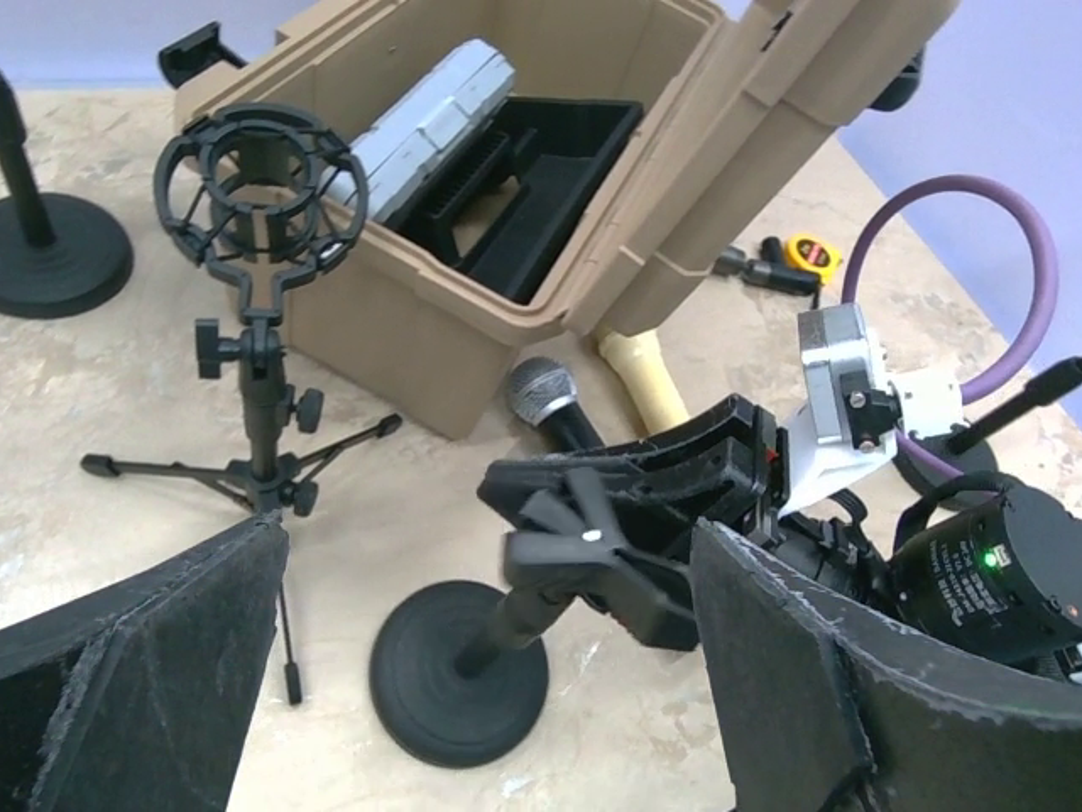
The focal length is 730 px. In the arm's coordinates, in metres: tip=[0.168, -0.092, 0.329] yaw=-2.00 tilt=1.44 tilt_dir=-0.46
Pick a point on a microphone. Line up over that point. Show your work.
Microphone: at (545, 405)
Where the gripper would land: (366, 768)
Gap right in the image ≈ 0.095 m
Gap up in the image ≈ 0.237 m
Image right, in the arm's axes = (cos(yaw), sin(yaw)) = (cos(-2.00), sin(-2.00)) = (-0.416, -0.909)
Image up, in the arm's axes = (-sin(yaw), cos(yaw)) = (0.909, -0.416)
Move = gap right × image right + gap up × image up = 0.095 × (-0.416, -0.909) + 0.237 × (0.909, -0.416) = (0.176, -0.185) m
New position = tip + move = (0.168, -0.092) + (0.176, -0.185) = (0.344, -0.277) m
Length of the move = √(0.176² + (-0.185)²) = 0.255 m
Lined up already (within 0.02 m)? 0.255 ≥ 0.02, so no
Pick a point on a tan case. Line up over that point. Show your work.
Tan case: at (748, 92)
Where the gripper would land: (366, 768)
Gap right in the image ≈ 0.081 m
Gap up in the image ≈ 0.166 m
Image right, in the arm's axes = (cos(yaw), sin(yaw)) = (cos(-2.00), sin(-2.00)) = (-0.416, -0.909)
Image up, in the arm's axes = (-sin(yaw), cos(yaw)) = (0.909, -0.416)
Move = gap right × image right + gap up × image up = 0.081 × (-0.416, -0.909) + 0.166 × (0.909, -0.416) = (0.117, -0.143) m
New position = tip + move = (0.168, -0.092) + (0.117, -0.143) = (0.285, -0.235) m
Length of the move = √(0.117² + (-0.143)²) = 0.185 m
Lined up already (within 0.02 m)? 0.185 ≥ 0.02, so no
